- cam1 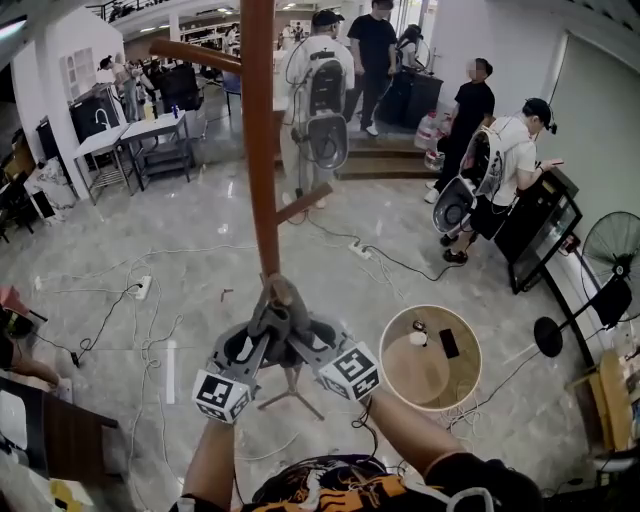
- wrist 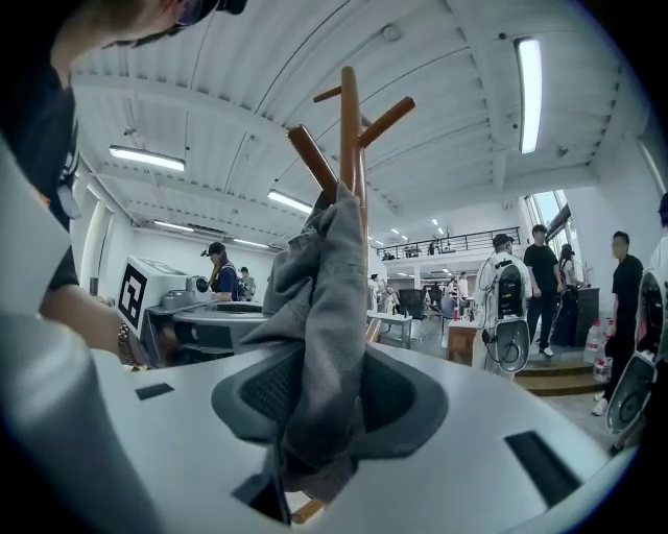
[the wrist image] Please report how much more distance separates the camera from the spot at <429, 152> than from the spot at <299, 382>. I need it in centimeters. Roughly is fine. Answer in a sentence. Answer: Relative to the camera, the spot at <429, 152> is deeper than the spot at <299, 382> by 195 cm.
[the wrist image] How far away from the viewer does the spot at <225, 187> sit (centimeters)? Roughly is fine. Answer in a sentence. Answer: The distance between the lens and the spot at <225, 187> is 282 cm.
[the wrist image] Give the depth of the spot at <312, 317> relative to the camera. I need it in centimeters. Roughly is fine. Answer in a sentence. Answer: The spot at <312, 317> has a depth from the camera of 9 cm.
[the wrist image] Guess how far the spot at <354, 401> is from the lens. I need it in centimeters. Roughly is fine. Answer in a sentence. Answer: In camera coordinates, the spot at <354, 401> has a depth of 8 cm.
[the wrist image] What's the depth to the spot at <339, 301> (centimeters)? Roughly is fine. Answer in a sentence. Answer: The z-distance from the camera to the spot at <339, 301> is 9 cm.
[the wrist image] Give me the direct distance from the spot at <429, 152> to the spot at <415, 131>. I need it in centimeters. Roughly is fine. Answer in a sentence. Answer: Taking depth into account, the spot at <429, 152> and the spot at <415, 131> are 53 cm apart.
